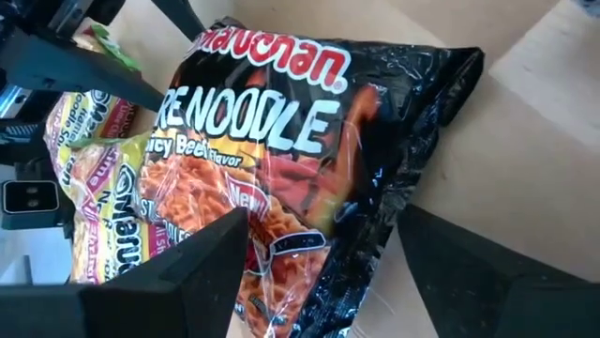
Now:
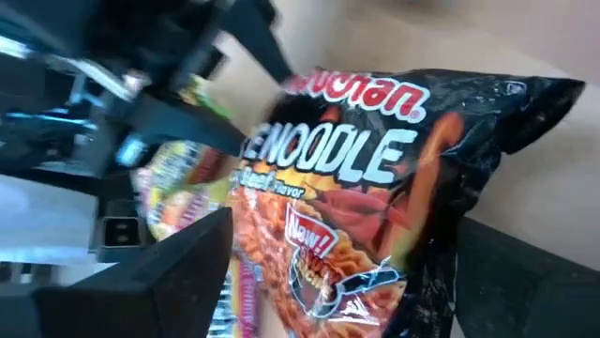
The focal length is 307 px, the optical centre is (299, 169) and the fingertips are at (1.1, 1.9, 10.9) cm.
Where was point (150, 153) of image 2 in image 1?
[40, 103]
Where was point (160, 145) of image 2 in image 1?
[59, 97]
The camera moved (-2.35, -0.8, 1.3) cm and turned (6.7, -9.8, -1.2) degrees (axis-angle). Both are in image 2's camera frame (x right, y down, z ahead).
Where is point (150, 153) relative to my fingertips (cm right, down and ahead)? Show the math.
Same point in image 1: (40, 103)
Lens distortion: small, but the shift is too small to rely on once the turn is undone
Depth ≈ 21.9 cm
Right of the camera = (x - centre x) · depth / focal length = (150 - 299) · 21.9 / 307 = -10.6 cm
Down from the camera = (y - centre y) · depth / focal length = (153 - 169) · 21.9 / 307 = -1.1 cm
From the fingertips = (right, down, depth) - fingertips = (-10.6, -1.1, 21.9) - (1.1, 1.9, 10.9) = (-11.7, -3.0, 11.0) cm
Between the fingers? no
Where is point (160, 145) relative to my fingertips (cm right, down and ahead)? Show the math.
Same point in image 1: (59, 97)
Lens distortion: small, but the shift is too small to rely on once the turn is undone
Depth ≈ 22.0 cm
Right of the camera = (x - centre x) · depth / focal length = (160 - 299) · 22.0 / 307 = -10.0 cm
Down from the camera = (y - centre y) · depth / focal length = (145 - 169) · 22.0 / 307 = -1.7 cm
From the fingertips = (right, down, depth) - fingertips = (-10.0, -1.7, 22.0) - (1.1, 1.9, 10.9) = (-11.1, -3.6, 11.1) cm
Between the fingers? no
